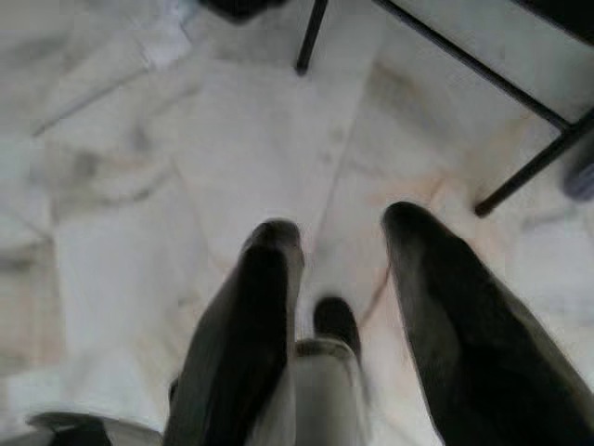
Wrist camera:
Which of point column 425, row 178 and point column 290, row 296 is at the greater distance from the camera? Point column 425, row 178
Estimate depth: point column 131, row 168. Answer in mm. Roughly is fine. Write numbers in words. Seven hundred ten millimetres
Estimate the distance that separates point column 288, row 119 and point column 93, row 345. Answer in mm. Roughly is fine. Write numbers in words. Five hundred thirty-one millimetres
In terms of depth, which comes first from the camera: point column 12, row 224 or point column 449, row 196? Point column 449, row 196
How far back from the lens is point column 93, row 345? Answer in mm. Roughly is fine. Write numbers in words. Six hundred fifty-nine millimetres
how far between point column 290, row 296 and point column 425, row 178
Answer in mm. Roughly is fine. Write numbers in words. Six hundred one millimetres
